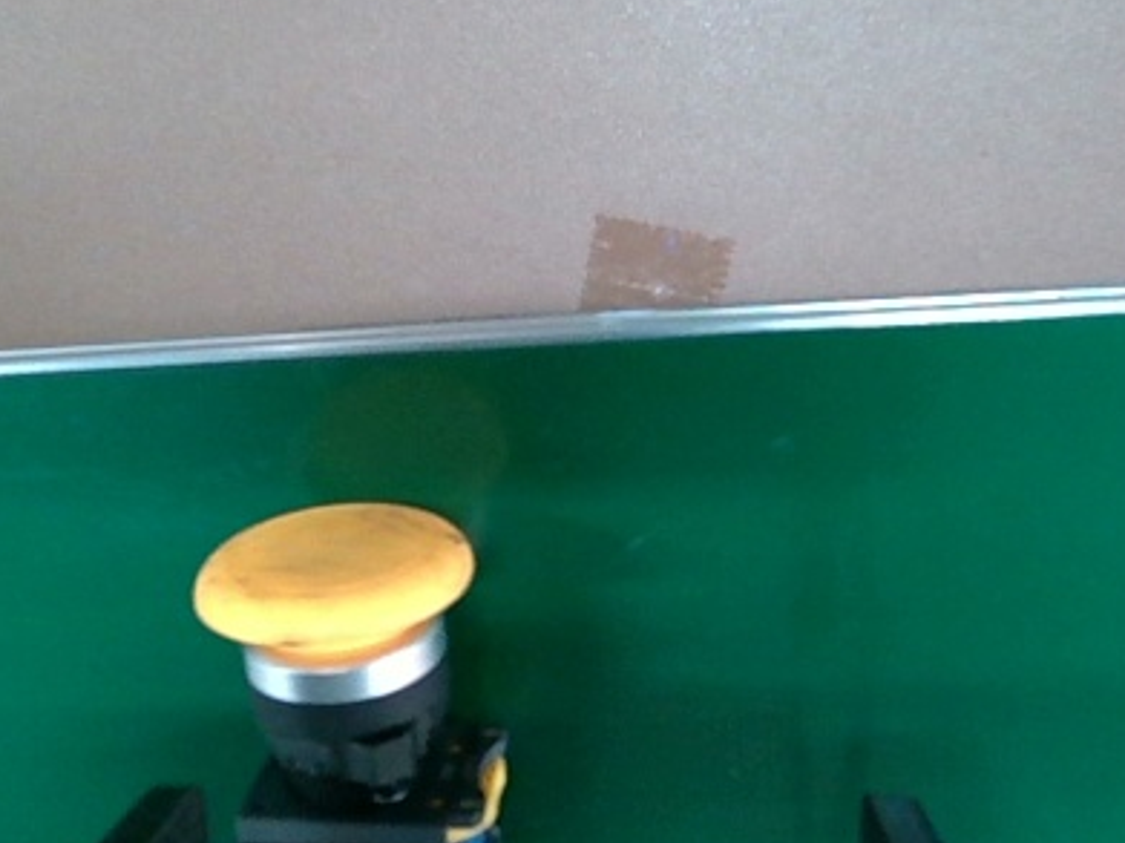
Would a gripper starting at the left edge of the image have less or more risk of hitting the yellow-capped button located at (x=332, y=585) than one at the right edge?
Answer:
More
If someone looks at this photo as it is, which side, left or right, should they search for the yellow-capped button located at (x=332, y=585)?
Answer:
Left
